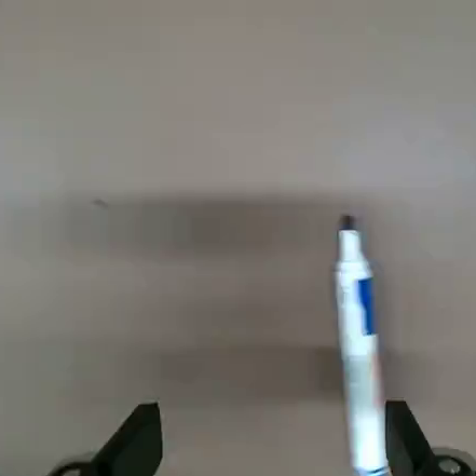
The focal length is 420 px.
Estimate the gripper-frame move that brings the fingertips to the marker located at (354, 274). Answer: Right 3.5 centimeters, up 4.2 centimeters and forward 5.4 centimeters.
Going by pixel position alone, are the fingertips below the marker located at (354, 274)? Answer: Yes.
